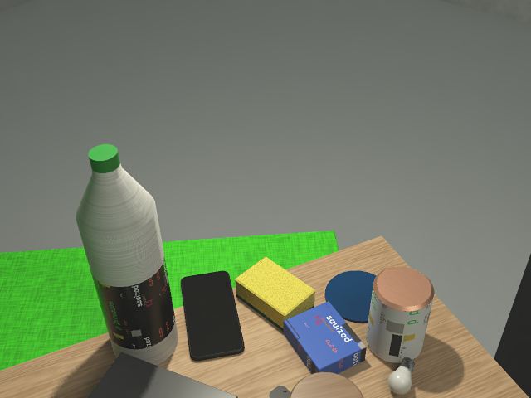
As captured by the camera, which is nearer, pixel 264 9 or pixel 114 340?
pixel 114 340

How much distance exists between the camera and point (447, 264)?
2.05m

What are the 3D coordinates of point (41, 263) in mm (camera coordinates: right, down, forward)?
(-347, 100, 956)

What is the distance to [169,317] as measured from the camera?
0.78 m

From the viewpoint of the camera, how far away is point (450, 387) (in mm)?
770

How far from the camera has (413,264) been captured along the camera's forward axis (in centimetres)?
205.6

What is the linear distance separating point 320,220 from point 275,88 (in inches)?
38.96

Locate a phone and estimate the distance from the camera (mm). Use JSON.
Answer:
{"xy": [211, 316], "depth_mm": 856}

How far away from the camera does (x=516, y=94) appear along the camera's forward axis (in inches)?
114.25

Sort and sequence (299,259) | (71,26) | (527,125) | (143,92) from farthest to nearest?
(71,26) → (143,92) → (527,125) → (299,259)

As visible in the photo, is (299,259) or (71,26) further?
(71,26)

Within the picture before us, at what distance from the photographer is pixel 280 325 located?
83.8cm

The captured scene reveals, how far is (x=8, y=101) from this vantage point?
2949mm

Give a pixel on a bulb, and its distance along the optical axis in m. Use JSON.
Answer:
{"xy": [401, 376], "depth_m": 0.751}

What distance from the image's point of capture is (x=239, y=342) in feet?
2.69

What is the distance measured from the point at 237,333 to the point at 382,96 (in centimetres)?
226.6

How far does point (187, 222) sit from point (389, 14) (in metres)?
2.11

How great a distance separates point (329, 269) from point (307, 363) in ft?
0.59

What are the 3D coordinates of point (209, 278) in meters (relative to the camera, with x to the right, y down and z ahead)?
(-0.083, 0.117, 0.912)
